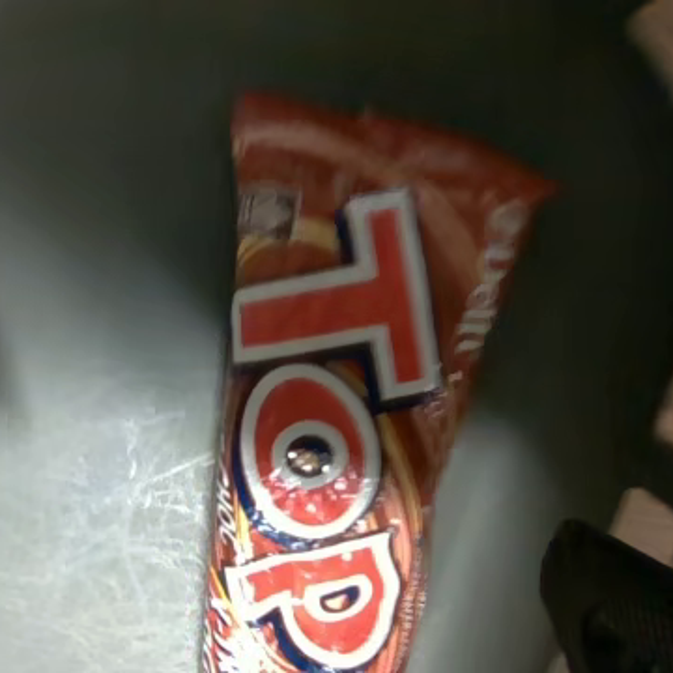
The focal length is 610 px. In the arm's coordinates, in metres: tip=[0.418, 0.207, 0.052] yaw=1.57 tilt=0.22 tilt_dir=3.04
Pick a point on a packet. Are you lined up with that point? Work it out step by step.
Packet: at (384, 208)
Spot straight below the gripper: (242, 508)
Error right in the image ≈ 0.022 m
Error up in the image ≈ 0.053 m
Image right, in the arm's axes = (cos(yaw), sin(yaw)) = (cos(1.57), sin(1.57)) = (0.001, 1.000)
Image up, in the arm's axes = (-sin(yaw), cos(yaw)) = (-1.000, 0.001)
Move = error right · image right + error up · image up = 0.022 · (0.001, 1.000) + 0.053 · (-1.000, 0.001) = (-0.053, 0.022) m
Goal = tip + move = (0.418, 0.207) + (-0.053, 0.022) = (0.365, 0.229) m
Distance to move = √((-0.053)² + 0.022²) = 0.057 m
Lined up (within 0.02 m)? 0.057 ≥ 0.02, so no
